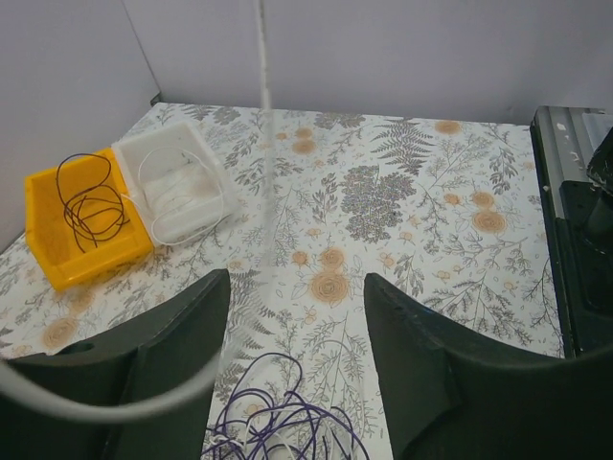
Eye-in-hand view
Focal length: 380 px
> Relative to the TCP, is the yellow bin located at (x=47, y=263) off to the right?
No
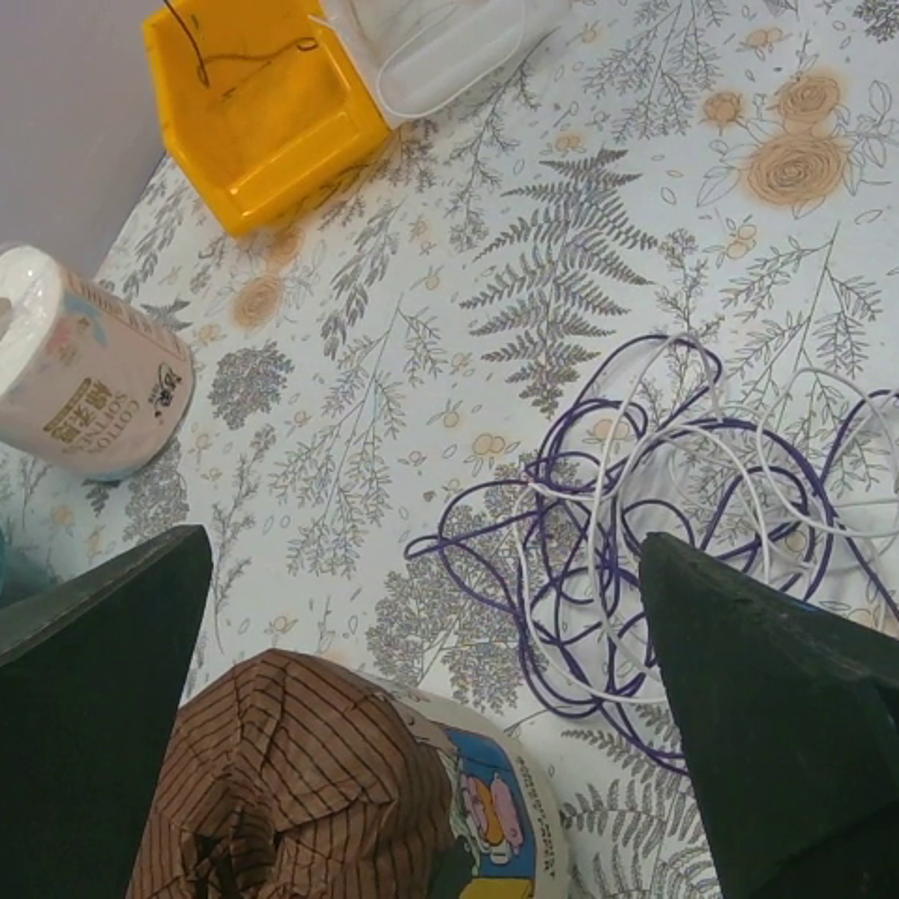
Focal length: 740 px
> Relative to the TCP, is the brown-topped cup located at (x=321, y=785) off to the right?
No
